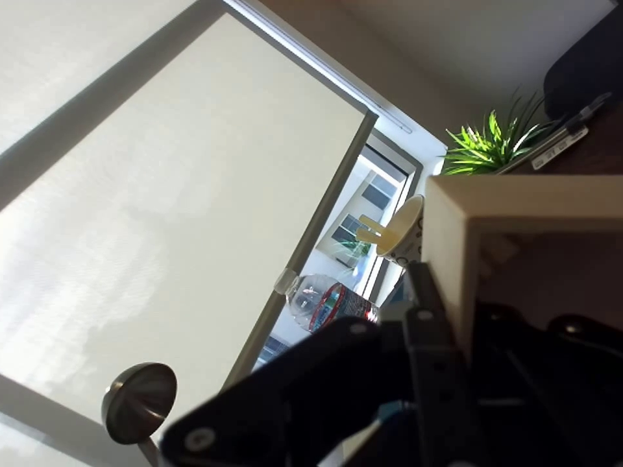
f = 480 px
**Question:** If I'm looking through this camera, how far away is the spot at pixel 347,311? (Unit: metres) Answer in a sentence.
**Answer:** From where the picture was taken, the spot at pixel 347,311 is about 0.535 meters away.

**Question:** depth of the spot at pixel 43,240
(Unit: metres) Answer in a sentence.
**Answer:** From the viewpoint of this photo, the spot at pixel 43,240 is 1.083 meters away.

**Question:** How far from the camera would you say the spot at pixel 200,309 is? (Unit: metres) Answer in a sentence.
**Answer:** Along the camera's viewing axis, the spot at pixel 200,309 is 1.187 meters out.

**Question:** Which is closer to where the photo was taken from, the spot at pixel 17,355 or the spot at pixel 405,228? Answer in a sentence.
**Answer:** The spot at pixel 17,355 and the spot at pixel 405,228 differ in depth, and the closer of them is the spot at pixel 405,228.

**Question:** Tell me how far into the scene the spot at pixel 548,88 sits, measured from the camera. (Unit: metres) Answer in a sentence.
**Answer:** From the viewpoint of this photo, the spot at pixel 548,88 is 1.787 meters away.

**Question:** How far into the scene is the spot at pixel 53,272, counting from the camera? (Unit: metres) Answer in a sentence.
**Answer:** Measured from the camera, the spot at pixel 53,272 is 1.068 meters away.

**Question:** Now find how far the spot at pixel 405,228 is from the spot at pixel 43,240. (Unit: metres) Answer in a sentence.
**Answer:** Measured in 3D, the distance from the spot at pixel 43,240 to the spot at pixel 405,228 is 0.858 meters.

